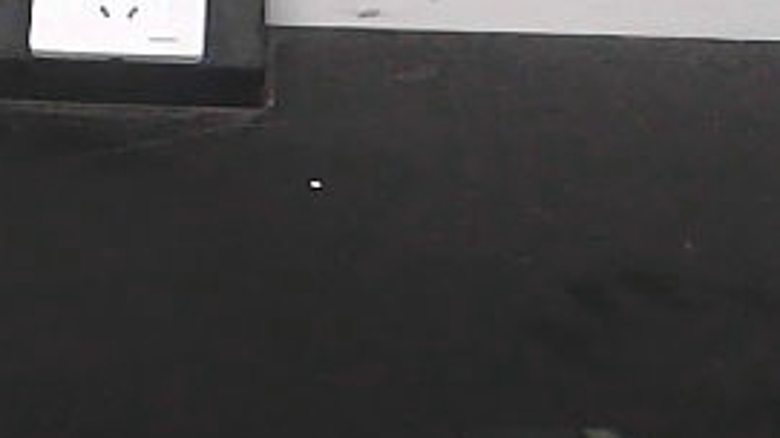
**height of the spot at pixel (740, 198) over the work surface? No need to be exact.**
It's 0 cm up.

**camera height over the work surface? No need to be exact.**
It's 37 cm up.

